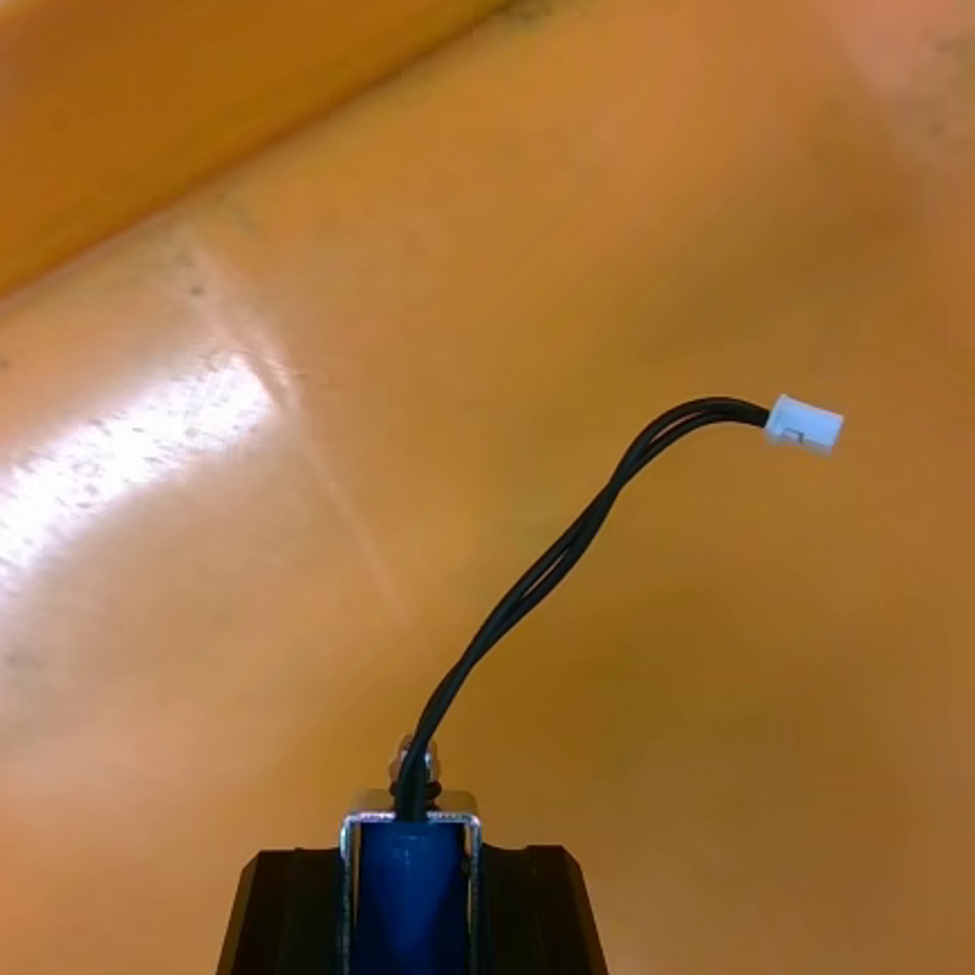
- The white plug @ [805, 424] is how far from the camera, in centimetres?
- 16.0cm
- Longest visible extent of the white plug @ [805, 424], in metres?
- 0.013m
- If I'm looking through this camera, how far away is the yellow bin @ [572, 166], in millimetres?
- 159mm
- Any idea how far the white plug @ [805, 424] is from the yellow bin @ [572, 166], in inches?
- 2.5in
